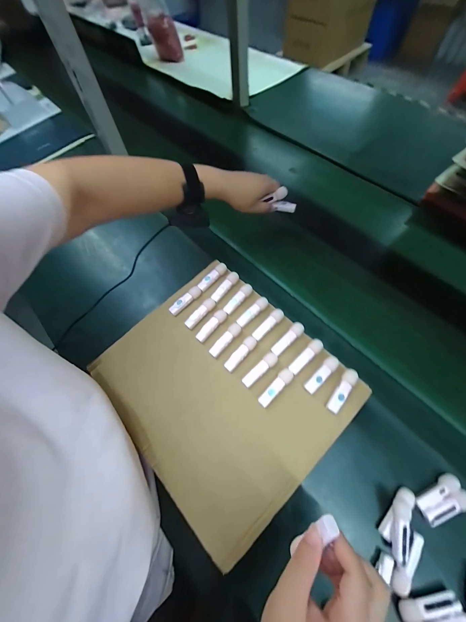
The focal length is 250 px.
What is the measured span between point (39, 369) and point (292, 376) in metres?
0.309

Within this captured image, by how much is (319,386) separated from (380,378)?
138 mm

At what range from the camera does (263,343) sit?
1.340 feet

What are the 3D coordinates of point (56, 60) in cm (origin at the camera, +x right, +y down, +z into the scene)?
(-86.6, -123.2, 121.7)

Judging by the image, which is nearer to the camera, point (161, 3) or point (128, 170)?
point (128, 170)

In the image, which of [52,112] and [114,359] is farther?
[52,112]

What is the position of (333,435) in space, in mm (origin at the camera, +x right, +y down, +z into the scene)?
(136, 168, 336)

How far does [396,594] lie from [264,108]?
3.916 feet

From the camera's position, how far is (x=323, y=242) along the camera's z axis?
57.4cm

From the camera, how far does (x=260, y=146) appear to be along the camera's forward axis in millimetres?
721

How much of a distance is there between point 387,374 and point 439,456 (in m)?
0.126

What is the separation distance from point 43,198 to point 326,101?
1.031 meters

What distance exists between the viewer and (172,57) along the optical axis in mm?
1041

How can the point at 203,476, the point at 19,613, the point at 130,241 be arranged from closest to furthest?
1. the point at 19,613
2. the point at 203,476
3. the point at 130,241

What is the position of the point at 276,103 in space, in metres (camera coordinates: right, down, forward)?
(0.154, -0.733, 0.875)

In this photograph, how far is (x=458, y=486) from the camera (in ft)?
1.070

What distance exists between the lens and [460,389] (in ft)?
1.306

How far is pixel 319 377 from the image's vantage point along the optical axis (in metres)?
0.360

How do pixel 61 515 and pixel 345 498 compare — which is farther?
pixel 345 498

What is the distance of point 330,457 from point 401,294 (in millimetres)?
341

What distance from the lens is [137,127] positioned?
0.939m

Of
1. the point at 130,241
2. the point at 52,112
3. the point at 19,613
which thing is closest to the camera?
the point at 19,613

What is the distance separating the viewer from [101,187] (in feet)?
1.104
